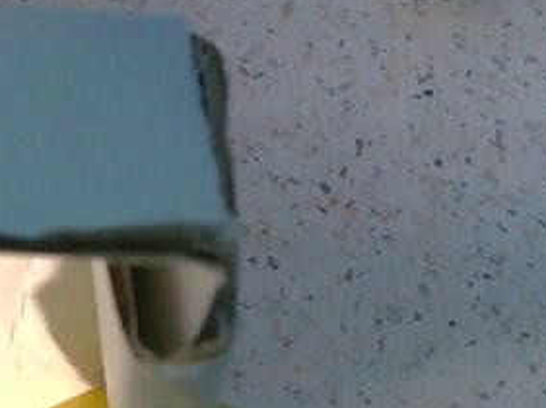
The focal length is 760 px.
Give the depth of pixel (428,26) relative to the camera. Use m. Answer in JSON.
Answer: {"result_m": 0.222}
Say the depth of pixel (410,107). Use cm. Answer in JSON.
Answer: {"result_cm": 21.1}
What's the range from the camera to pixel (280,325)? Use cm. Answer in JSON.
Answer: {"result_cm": 18.0}
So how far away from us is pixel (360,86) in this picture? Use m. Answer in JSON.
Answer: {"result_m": 0.208}
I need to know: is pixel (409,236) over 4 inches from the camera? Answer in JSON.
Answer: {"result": true}
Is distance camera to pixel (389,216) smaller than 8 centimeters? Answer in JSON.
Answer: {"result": false}
